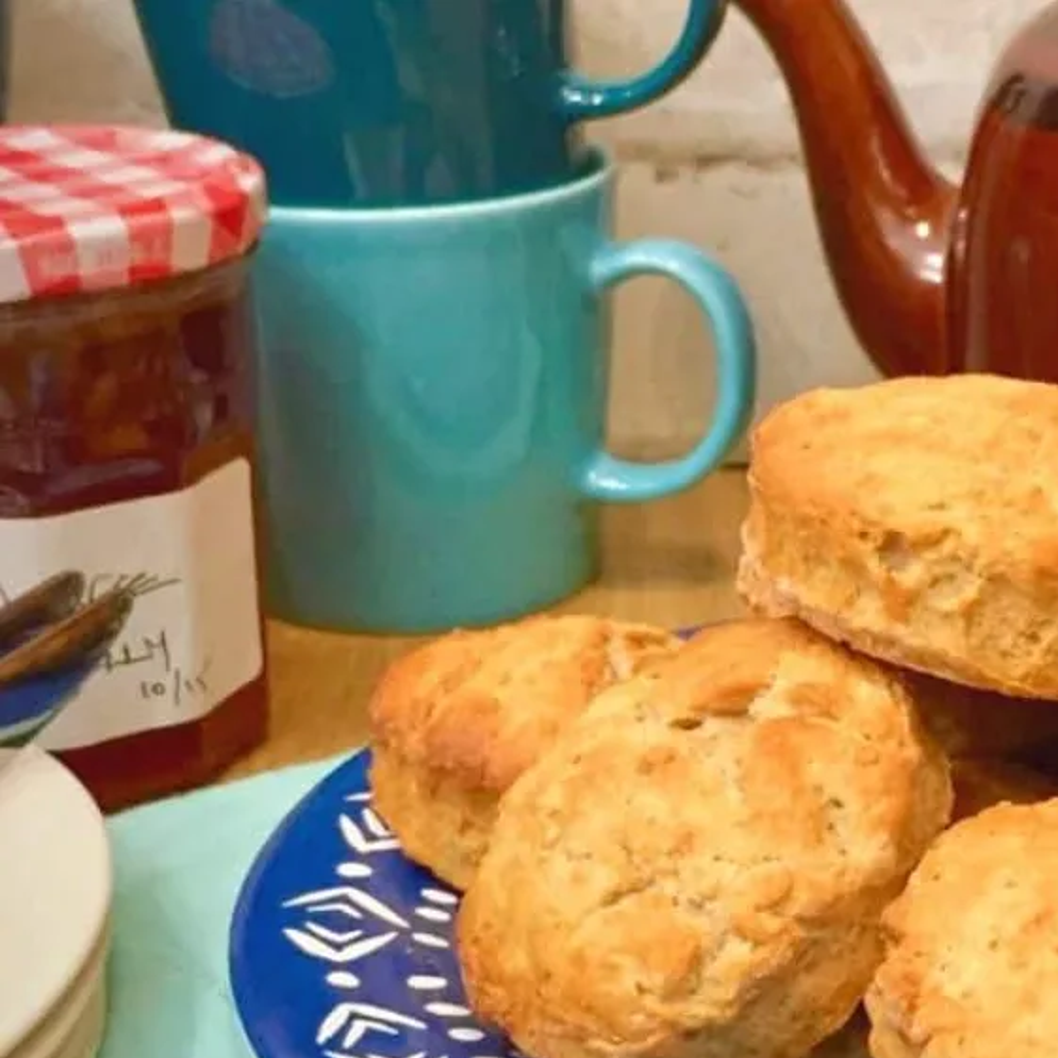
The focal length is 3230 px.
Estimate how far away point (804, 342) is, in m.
0.741
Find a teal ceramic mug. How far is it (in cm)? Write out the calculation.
Pixel: (459, 404)
Edges: (266, 578), (674, 242)
Apparent span = √((674 - 266)² + (578 - 242)²) = 529 px
Real span ≈ 9.9 cm
Distance = focal length × real span / apparent span = 3230 × 9.9 / 529 = 60.4 cm
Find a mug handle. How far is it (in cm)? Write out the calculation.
Pixel: (728, 355)
Edges: (668, 495), (693, 247)
Apparent span = √((693 - 668)² + (495 - 247)²) = 249 px
Real span ≈ 4.8 cm
Distance = focal length × real span / apparent span = 3230 × 4.8 / 249 = 62.3 cm
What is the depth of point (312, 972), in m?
0.443
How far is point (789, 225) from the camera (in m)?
0.727
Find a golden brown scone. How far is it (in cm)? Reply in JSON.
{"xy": [704, 866], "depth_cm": 41.2}
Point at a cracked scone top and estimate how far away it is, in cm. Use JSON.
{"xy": [987, 534], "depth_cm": 42.2}
